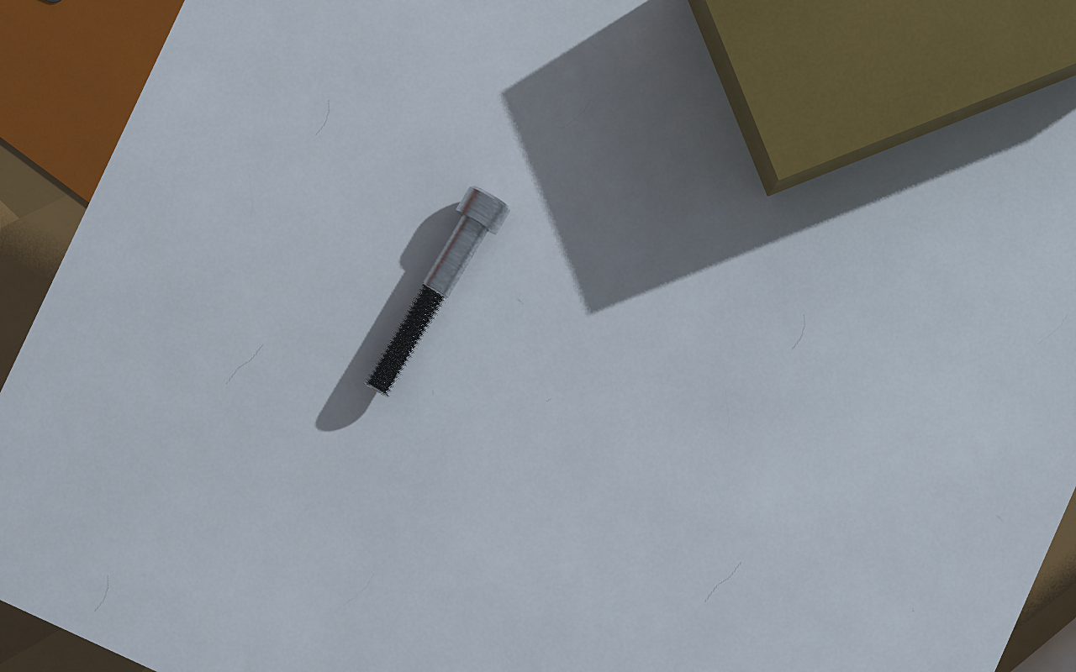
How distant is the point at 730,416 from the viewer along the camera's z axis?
1.678ft

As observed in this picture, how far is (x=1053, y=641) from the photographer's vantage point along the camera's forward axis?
727mm

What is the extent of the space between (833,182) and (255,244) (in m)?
0.114

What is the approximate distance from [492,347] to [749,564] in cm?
6.6

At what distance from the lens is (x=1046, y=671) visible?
69.6 cm

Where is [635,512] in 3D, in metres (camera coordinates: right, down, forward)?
(0.019, 0.034, 0.510)

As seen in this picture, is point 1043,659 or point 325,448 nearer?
point 325,448

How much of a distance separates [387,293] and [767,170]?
0.255ft

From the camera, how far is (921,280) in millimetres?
514

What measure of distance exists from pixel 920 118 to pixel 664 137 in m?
0.053

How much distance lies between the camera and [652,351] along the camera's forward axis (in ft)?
1.681

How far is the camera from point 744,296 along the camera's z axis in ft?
1.684

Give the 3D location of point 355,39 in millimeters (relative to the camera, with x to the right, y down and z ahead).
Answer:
(-36, -59, 517)

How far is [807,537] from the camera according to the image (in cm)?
51.0

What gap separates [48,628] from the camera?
73.4 cm

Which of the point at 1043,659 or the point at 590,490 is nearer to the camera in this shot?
the point at 590,490
